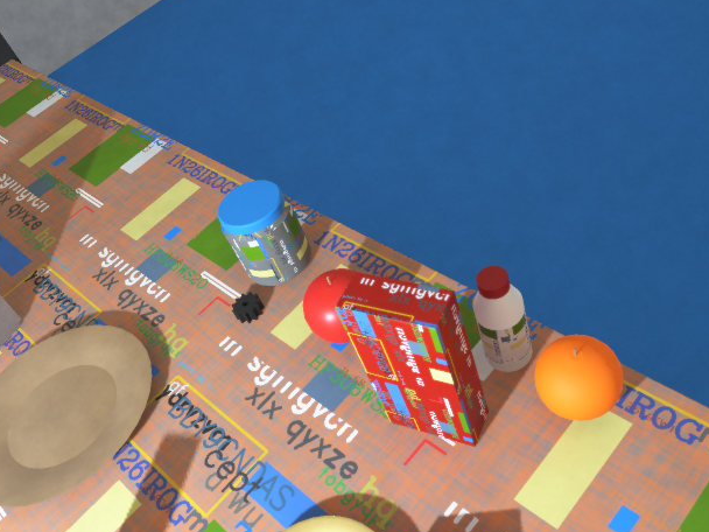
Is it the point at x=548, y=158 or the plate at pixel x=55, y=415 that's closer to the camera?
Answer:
plate at pixel x=55, y=415
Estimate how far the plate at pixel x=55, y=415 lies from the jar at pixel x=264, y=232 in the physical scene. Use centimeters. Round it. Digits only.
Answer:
33
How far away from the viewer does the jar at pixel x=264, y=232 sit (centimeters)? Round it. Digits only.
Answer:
86
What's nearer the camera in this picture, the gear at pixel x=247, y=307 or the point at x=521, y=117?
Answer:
gear at pixel x=247, y=307
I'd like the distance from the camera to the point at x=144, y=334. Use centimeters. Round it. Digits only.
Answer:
94
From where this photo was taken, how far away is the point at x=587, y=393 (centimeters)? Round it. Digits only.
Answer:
65
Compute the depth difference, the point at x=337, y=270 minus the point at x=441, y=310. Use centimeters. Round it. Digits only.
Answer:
23
